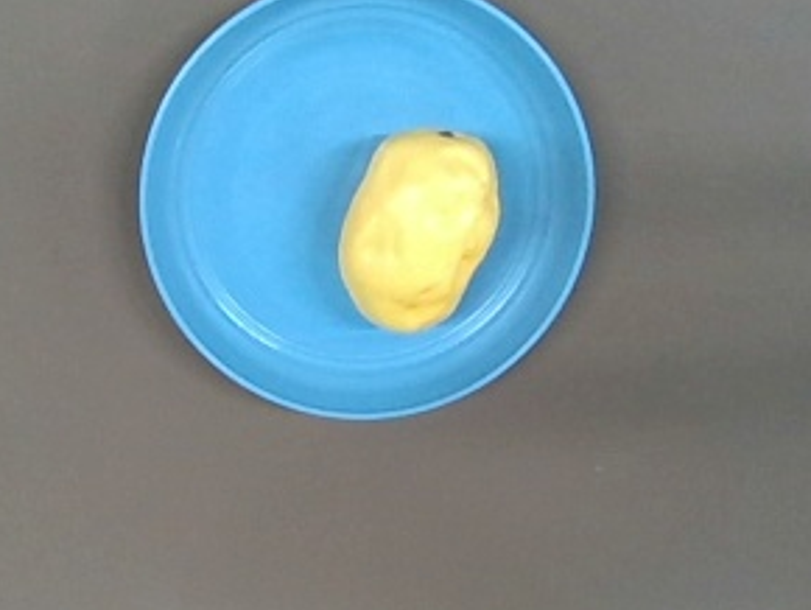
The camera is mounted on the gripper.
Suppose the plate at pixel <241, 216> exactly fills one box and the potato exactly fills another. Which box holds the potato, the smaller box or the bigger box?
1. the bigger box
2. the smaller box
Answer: 2
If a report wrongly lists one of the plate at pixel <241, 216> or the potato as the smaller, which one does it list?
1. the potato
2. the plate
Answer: 2
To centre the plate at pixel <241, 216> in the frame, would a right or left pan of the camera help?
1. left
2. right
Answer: 1
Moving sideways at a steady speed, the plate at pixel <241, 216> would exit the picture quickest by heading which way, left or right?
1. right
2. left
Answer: 2
